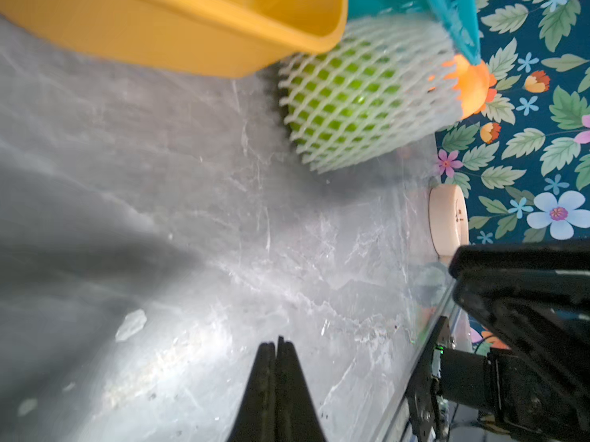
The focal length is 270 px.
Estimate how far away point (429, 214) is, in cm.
48.6
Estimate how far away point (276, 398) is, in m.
0.068
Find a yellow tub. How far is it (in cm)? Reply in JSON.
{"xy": [199, 17], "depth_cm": 8.2}
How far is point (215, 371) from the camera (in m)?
0.139
